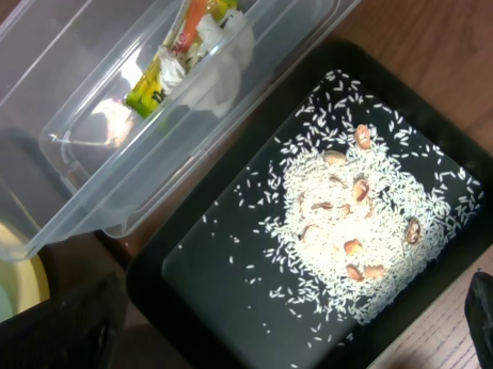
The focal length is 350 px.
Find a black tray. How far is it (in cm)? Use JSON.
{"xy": [199, 289], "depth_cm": 31.0}
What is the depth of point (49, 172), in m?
0.322
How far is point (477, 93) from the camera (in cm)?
27.1
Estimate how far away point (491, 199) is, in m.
0.264
